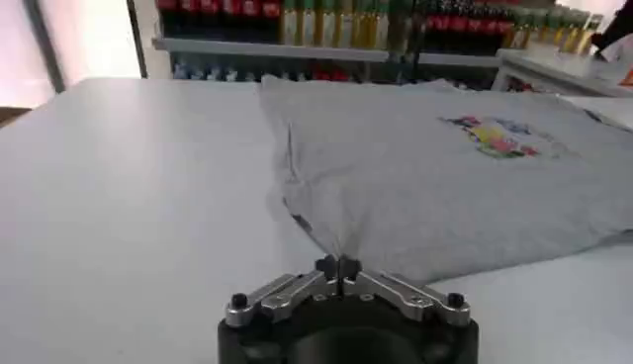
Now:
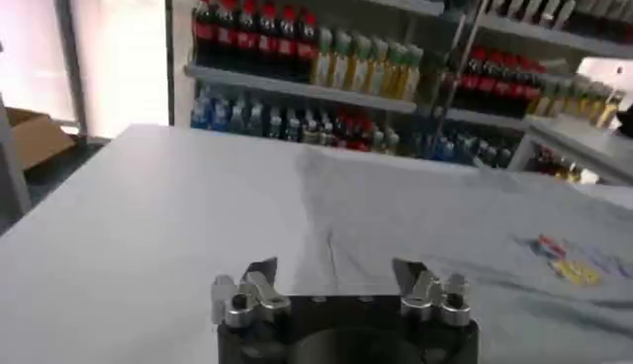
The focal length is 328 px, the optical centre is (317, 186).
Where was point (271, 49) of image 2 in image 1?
[235, 11]
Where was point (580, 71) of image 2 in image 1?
[557, 3]
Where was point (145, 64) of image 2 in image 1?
[120, 47]
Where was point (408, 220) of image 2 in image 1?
[347, 129]
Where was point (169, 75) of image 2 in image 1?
[138, 48]
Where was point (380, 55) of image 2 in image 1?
[346, 5]
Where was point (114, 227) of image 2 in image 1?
[63, 149]
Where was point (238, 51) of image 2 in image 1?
[203, 17]
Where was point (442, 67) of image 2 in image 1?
[411, 14]
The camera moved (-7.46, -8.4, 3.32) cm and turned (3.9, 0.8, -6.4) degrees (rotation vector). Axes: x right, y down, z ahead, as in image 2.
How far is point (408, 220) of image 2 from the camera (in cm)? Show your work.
Match in image 1: (347, 129)
Lens distortion: small
Without the rotation = (347, 129) rotated by (-3.9, -0.8, 6.4) degrees = (347, 155)
Shift in y = 155 - 220 = -65 px
Pixels from centre = 155 - 186 = -31 px
Depth = (focal length * move down - pixels from centre * move ahead) / shift = (328 * (-8.4) - (-31) * 3.32) / (-65) = (-2755.2 - (-102.92)) / (-65) = -2652.28 / (-65) = 40.8 cm
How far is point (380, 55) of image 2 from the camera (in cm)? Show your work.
Match in image 1: (346, 5)
Lens distortion: small
Without the rotation = (346, 5) rotated by (-3.9, -0.8, 6.4) degrees = (359, 37)
Shift in x = 359 - 380 = -21 px
Pixels from centre = 359 - 317 = 42 px
Depth = (focal length * move right - pixels from centre * move ahead) / shift = (328 * (-7.46) - 42 * 3.32) / (-21) = (-2446.88 - 139.44) / (-21) = -2586.32 / (-21) = 123.2 cm
